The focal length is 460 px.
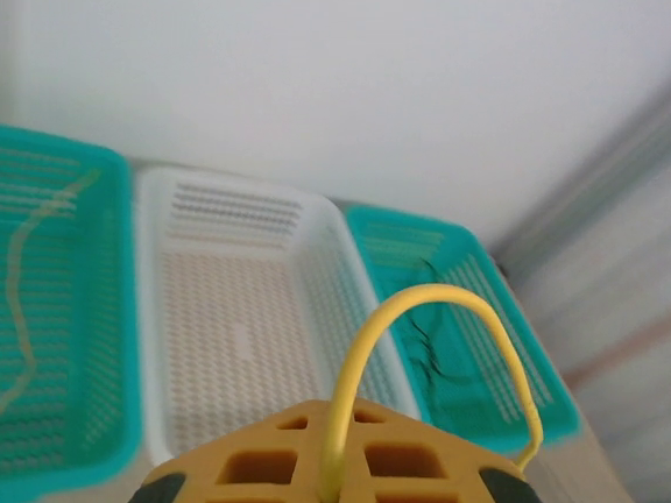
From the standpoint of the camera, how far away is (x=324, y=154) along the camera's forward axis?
709 mm

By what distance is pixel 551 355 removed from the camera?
0.906 metres

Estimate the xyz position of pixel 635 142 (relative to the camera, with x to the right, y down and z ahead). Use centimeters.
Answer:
(52.7, -19.1, 80.3)

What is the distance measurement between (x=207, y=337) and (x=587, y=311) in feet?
2.314

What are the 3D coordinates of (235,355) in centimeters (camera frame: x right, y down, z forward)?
(-11.5, 12.0, 51.9)

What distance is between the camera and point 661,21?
66.3cm

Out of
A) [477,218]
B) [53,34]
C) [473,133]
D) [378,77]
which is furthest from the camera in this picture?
[477,218]

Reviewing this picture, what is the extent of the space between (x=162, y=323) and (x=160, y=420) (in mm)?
174

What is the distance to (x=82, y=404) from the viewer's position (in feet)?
1.325

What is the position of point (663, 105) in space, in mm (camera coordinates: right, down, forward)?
(558, -249, 779)

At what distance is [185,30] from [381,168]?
14.55 inches

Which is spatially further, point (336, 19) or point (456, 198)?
point (456, 198)

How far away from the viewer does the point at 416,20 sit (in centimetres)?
57.0

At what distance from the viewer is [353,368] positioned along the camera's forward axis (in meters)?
0.071

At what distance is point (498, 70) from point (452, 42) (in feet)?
0.318

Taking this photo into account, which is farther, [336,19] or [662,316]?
[662,316]

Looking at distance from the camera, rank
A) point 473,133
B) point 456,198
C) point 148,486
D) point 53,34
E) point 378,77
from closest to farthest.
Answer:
point 148,486 → point 53,34 → point 378,77 → point 473,133 → point 456,198

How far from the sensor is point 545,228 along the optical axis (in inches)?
36.66

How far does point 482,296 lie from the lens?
2.367 ft

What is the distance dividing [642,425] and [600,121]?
1.707ft

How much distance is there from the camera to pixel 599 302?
839 millimetres

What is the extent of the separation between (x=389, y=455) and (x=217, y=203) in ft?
1.735

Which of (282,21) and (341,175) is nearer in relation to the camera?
(282,21)
